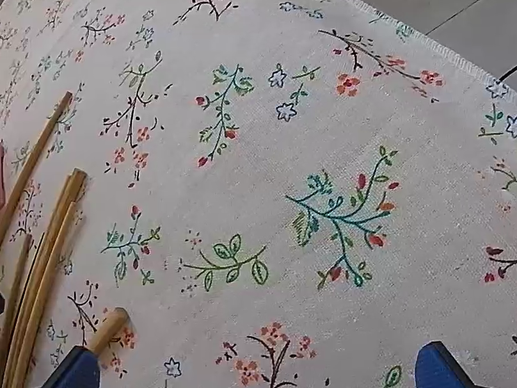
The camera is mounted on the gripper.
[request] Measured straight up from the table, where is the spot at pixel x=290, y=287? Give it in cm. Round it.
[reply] Its height is 0 cm.
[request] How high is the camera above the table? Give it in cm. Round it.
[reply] It's 14 cm up.
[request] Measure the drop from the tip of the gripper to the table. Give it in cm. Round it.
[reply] The drop is 2 cm.
